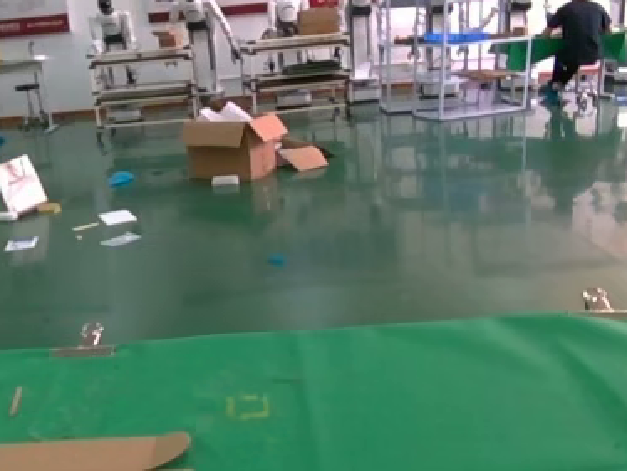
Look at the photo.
The z-distance from the camera to the surface at (x=456, y=150) is 5.1 m.
The surface at (x=12, y=451) is at a depth of 0.6 m.
The depth gap between the surface at (x=592, y=263) and the farther surface at (x=508, y=186) is 1.1 m.
The depth of the surface at (x=32, y=215) is 4.0 m.
Seen from the camera, the surface at (x=560, y=253) lies at a depth of 3.1 m.
The distance of the surface at (x=592, y=263) from the surface at (x=456, y=150) is about 2.3 m.
Measured from the camera, the surface at (x=518, y=361) is 0.7 m away.
